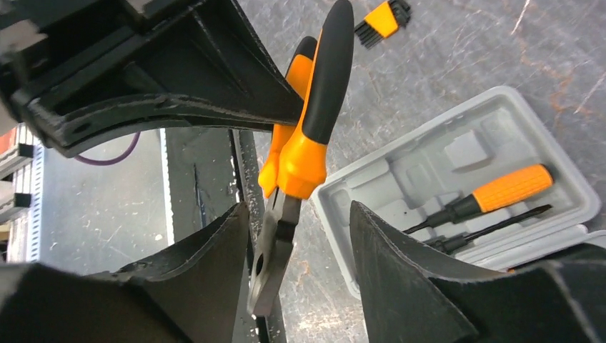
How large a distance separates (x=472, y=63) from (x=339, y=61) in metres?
0.221

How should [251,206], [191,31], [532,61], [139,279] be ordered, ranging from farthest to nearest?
[251,206], [532,61], [191,31], [139,279]

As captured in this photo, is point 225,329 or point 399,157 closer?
point 225,329

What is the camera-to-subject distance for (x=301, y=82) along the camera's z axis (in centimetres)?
18.1

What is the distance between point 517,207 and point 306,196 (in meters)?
0.200

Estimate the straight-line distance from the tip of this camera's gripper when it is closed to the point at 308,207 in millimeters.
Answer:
194

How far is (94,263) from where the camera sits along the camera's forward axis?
500 millimetres

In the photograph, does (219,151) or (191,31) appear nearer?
(191,31)

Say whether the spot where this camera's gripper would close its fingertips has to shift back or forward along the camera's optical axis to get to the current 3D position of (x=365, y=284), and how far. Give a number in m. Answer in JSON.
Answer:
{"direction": "back", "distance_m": 0.039}

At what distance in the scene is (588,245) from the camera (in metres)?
0.216

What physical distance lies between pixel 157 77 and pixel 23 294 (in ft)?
0.397

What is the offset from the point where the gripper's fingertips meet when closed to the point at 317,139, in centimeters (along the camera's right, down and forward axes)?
(0.8, -3.2, -1.3)

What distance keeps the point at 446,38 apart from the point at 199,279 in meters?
0.327

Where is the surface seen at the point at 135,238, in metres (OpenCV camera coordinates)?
(-0.250, 0.098, 0.462)

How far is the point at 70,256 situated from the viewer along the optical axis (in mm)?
536

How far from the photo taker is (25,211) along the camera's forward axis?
638 millimetres

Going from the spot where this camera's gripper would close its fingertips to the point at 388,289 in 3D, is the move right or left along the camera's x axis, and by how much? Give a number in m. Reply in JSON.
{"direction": "right", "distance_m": 0.024}

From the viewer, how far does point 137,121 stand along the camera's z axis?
0.481ft

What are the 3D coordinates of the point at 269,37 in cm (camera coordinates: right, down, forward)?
(-4.2, -18.0, 41.0)

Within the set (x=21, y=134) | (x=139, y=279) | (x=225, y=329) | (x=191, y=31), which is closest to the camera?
(x=139, y=279)

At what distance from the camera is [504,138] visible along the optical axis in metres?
0.264

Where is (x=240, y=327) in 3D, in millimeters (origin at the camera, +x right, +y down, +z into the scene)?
(-71, 179, 355)

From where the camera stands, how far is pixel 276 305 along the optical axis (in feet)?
1.120

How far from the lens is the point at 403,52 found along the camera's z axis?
12.70 inches

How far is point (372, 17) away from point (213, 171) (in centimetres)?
26.9

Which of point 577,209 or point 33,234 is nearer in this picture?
point 577,209

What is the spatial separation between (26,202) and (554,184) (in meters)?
0.869
